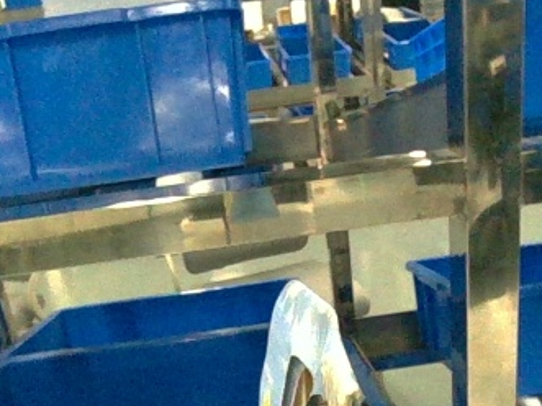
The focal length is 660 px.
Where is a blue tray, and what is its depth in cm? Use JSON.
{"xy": [38, 105], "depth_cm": 69.1}
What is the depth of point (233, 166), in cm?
73.0
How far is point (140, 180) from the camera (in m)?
0.74
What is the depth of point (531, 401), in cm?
94.7
